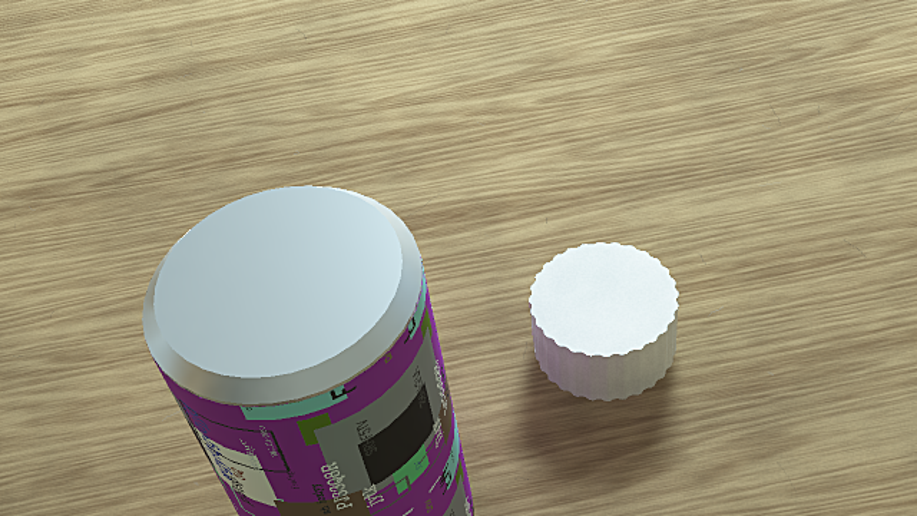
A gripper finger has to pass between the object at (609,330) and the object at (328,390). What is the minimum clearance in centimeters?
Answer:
5
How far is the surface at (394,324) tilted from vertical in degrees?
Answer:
44
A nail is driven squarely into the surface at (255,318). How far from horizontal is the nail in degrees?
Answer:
90
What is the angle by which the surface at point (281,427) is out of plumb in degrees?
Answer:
0
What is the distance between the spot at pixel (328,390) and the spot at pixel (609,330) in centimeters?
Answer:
14
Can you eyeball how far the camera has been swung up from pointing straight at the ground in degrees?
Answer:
42
